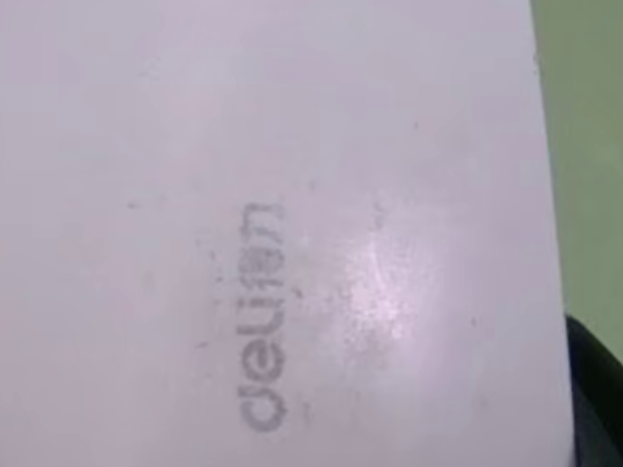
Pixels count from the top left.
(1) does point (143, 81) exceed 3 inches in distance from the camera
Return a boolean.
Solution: true
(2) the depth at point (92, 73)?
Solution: 4.7 inches
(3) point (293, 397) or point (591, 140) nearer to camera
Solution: point (293, 397)
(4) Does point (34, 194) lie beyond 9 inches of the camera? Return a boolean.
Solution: false
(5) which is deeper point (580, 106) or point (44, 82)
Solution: point (580, 106)
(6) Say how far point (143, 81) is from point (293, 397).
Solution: 1.6 inches
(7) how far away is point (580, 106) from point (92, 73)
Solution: 5.9 inches
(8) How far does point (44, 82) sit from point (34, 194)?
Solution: 0.5 inches
